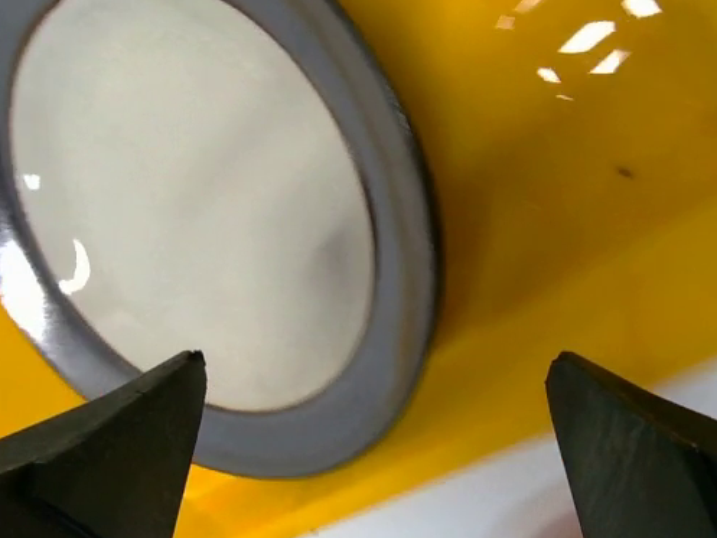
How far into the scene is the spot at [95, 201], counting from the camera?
about 9.6 inches
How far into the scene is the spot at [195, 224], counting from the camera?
about 8.9 inches
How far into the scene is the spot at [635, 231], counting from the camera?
about 7.1 inches
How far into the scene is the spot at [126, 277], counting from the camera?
about 9.9 inches
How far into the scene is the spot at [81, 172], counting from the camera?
about 9.4 inches
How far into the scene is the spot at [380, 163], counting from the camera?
about 6.5 inches
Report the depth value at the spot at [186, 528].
about 11.0 inches
